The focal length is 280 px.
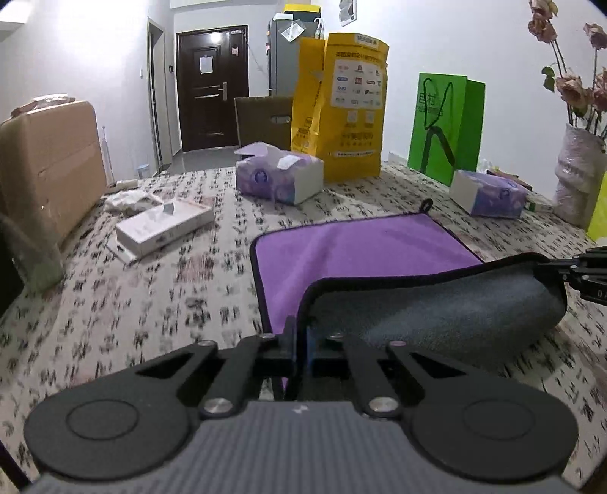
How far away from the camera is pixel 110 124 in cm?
201.3

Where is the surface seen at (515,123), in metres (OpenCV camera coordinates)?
(0.732, -0.447, 0.692)

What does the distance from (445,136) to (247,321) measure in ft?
1.983

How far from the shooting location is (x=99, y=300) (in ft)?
0.839

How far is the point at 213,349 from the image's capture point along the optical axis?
85mm

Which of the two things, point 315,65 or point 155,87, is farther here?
point 155,87

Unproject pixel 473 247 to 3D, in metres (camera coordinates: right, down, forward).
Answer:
(0.248, -0.008, 0.359)

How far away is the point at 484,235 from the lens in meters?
0.393

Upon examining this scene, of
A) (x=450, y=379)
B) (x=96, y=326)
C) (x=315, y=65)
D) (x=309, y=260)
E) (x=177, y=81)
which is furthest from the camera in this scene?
(x=177, y=81)

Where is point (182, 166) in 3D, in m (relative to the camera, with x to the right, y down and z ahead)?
(-1.629, -1.173, 3.476)

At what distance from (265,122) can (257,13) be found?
384.0cm

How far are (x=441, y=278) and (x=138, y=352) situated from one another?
0.906ft

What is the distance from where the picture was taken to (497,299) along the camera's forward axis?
215 mm

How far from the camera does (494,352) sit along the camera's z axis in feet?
0.584

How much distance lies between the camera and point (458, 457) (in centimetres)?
3.7

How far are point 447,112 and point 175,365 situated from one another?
0.698 m

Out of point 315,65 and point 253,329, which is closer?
point 253,329

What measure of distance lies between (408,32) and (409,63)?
195mm

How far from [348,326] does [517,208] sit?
18.84 inches

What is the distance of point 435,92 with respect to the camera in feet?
1.809

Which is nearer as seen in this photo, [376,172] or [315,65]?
[315,65]

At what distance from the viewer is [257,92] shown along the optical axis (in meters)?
3.894

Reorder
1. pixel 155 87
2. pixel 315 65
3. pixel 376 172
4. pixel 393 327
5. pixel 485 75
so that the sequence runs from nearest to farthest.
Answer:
pixel 393 327 → pixel 315 65 → pixel 376 172 → pixel 485 75 → pixel 155 87
